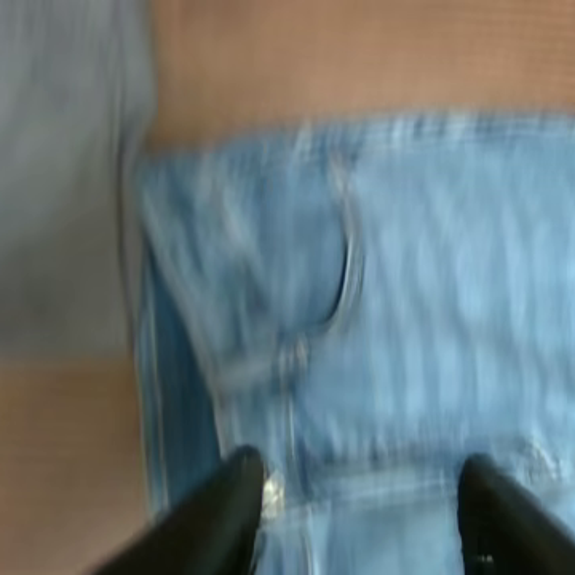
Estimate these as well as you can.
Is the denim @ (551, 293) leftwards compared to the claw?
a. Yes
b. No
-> b
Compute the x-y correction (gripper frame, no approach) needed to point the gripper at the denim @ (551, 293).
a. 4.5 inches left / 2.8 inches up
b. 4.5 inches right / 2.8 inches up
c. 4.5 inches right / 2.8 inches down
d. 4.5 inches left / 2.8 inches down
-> c
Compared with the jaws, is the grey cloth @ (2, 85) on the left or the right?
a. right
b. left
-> b
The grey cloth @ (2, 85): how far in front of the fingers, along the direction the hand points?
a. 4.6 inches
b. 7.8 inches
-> b
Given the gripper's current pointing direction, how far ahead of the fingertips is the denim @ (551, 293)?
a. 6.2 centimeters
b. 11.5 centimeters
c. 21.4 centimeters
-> c
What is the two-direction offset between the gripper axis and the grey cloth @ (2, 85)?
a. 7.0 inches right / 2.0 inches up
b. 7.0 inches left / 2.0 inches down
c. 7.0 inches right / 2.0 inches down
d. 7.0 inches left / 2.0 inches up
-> d
